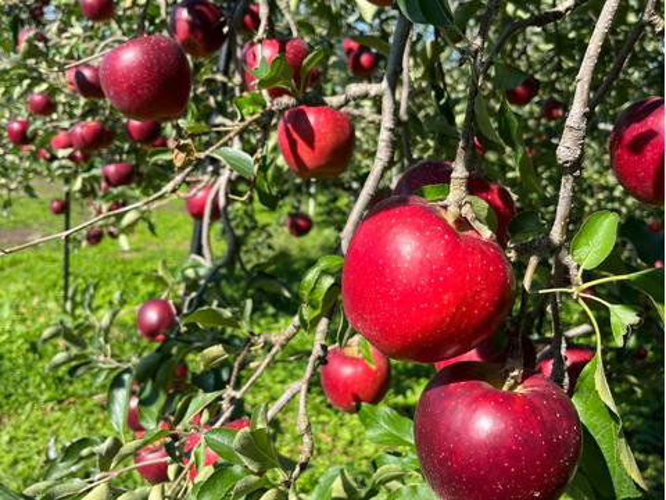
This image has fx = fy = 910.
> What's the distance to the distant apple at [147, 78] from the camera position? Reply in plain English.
Roughly 78.0 centimeters.
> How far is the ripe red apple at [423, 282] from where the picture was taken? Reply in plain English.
Close to 51.5 centimeters.
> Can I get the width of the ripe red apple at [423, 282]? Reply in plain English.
Roughly 8.1 centimeters.
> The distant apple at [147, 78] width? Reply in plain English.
I'd say 8.0 centimeters.
